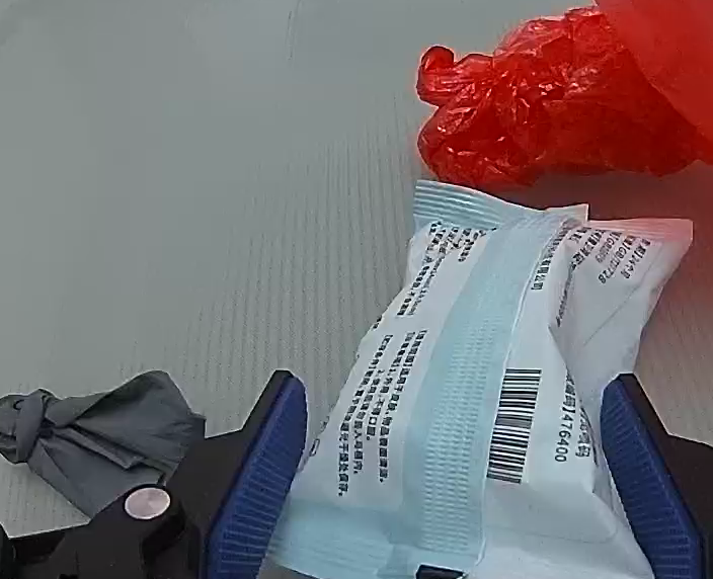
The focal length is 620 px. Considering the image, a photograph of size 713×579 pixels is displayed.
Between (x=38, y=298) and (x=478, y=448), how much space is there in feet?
0.505

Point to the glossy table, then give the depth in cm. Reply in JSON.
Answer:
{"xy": [70, 77], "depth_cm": 26.3}

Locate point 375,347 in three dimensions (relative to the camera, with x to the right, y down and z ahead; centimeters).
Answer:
(0.4, 1.2, 12.5)

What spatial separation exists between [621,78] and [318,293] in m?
0.098

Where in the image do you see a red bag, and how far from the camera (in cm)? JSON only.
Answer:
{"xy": [708, 57], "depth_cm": 10.4}

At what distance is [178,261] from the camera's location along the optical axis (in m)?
0.186

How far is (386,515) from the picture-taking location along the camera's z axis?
102 mm

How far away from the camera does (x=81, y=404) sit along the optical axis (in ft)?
0.461

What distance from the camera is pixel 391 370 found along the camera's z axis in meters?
0.119

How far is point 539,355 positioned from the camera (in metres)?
0.109

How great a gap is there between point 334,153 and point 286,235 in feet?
0.118

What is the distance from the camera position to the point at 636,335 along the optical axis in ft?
0.407

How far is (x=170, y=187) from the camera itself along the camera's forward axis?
206 mm

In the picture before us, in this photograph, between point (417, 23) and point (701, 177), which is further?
point (417, 23)

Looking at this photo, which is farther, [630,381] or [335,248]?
[335,248]

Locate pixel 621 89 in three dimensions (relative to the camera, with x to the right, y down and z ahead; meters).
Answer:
(0.065, -0.049, 0.139)

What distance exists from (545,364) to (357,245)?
8.3 cm

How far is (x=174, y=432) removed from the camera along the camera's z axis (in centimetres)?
13.8

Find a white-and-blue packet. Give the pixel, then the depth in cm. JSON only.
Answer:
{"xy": [485, 411], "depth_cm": 10.5}

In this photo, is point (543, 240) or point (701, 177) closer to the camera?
point (543, 240)
